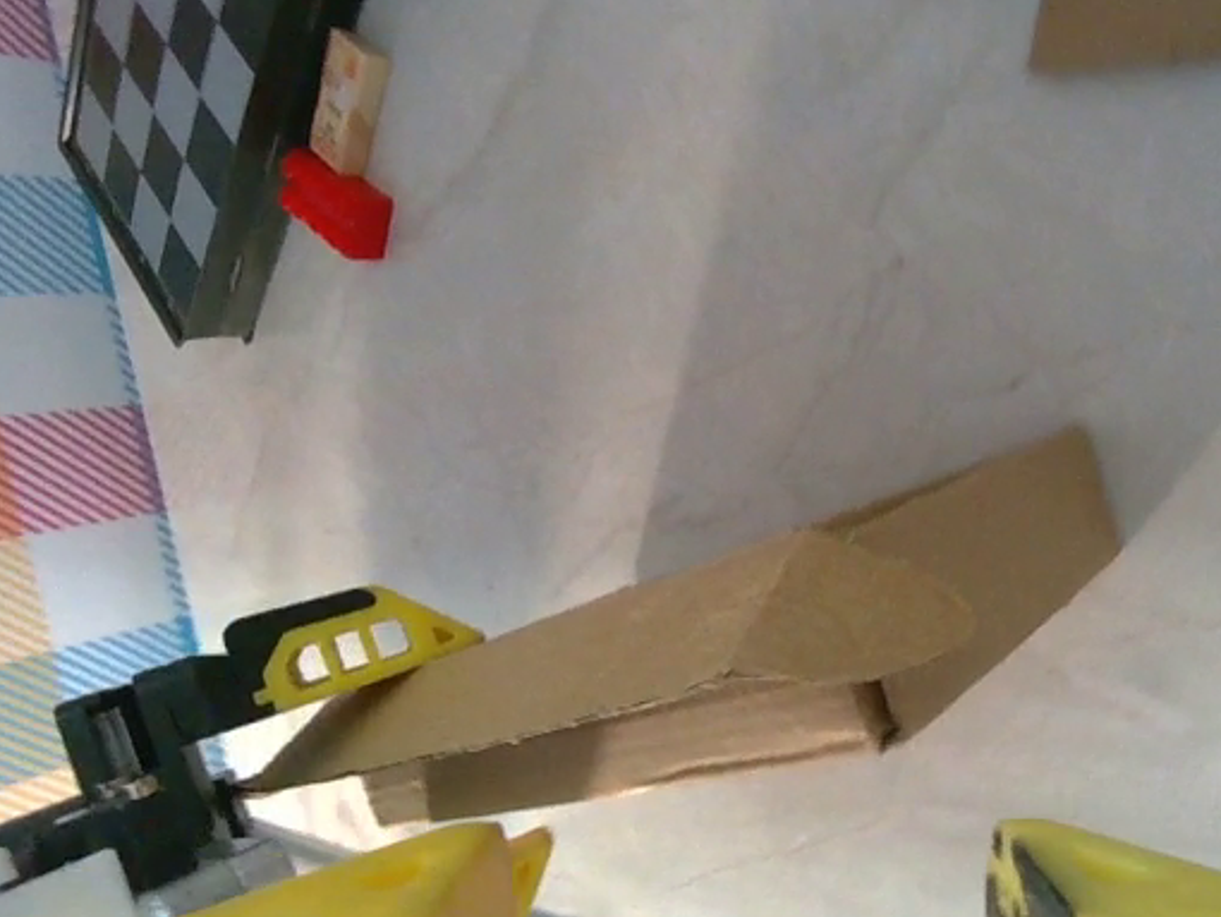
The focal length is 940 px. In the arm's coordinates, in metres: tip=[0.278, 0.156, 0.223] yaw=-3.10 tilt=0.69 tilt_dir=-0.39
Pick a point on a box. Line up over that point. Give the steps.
Box: at (829, 638)
Going straight down, the gripper lands at: (1203, 519)
Gap right in the image ≈ -0.027 m
Gap up in the image ≈ 0.003 m
Image right, in the arm's axes = (cos(yaw), sin(yaw)) = (cos(-3.10), sin(-3.10)) = (-0.999, -0.042)
Image up, in the arm's axes = (-sin(yaw), cos(yaw)) = (0.042, -0.999)
Move = gap right × image right + gap up × image up = -0.027 × (-0.999, -0.042) + 0.003 × (0.042, -0.999) = (0.027, -0.002) m
New position = tip + move = (0.278, 0.156) + (0.027, -0.002) = (0.305, 0.154) m
Distance to move = √(0.027² + (-0.002)²) = 0.027 m
Lined up to begin with (within 0.02 m)? 0.027 ≥ 0.02, so no
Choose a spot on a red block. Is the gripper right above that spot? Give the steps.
Red block: at (345, 211)
Going straight down, the gripper lands at: (1203, 519)
Gap right in the image ≈ -0.380 m
Gap up in the image ≈ 0.115 m
Image right, in the arm's axes = (cos(yaw), sin(yaw)) = (cos(-3.10), sin(-3.10)) = (-0.999, -0.042)
Image up, in the arm's axes = (-sin(yaw), cos(yaw)) = (0.042, -0.999)
Move = gap right × image right + gap up × image up = -0.380 × (-0.999, -0.042) + 0.115 × (0.042, -0.999) = (0.384, -0.099) m
New position = tip + move = (0.278, 0.156) + (0.384, -0.099) = (0.662, 0.057) m
Distance to move = √(0.384² + (-0.099)²) = 0.397 m
Lined up (within 0.02 m)? 0.397 ≥ 0.02, so no
